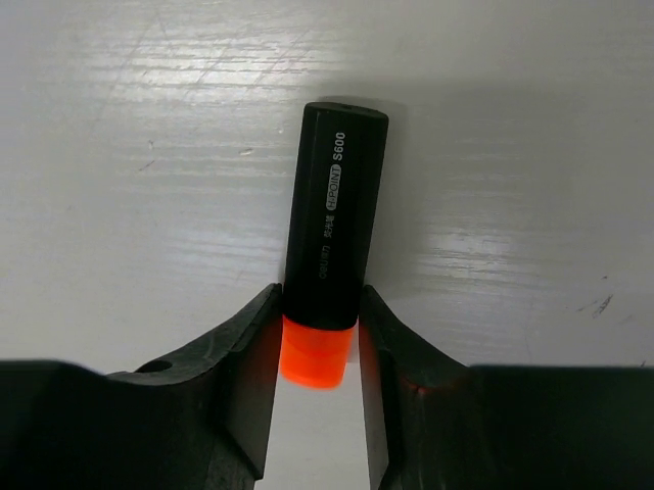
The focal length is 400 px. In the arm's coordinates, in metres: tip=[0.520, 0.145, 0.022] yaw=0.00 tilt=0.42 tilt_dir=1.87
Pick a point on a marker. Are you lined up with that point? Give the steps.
Marker: pixel (343, 137)
Going straight down, the gripper lands at: (320, 293)
Error right in the picture ≈ 0.009 m
Error up in the picture ≈ 0.060 m
Picture right, in the arm's axes = (cos(yaw), sin(yaw)) = (cos(0.00), sin(0.00)) = (1.000, 0.000)
Picture up, in the arm's axes = (-sin(yaw), cos(yaw)) = (0.000, 1.000)
Move = error right × picture right + error up × picture up = 0.009 × (1.000, 0.000) + 0.060 × (0.000, 1.000) = (0.009, 0.060) m
Goal = tip + move = (0.520, 0.145) + (0.009, 0.060) = (0.529, 0.205) m
Length of the move = √(0.009² + 0.060²) = 0.061 m
Lined up (within 0.02 m)? 0.061 ≥ 0.02, so no
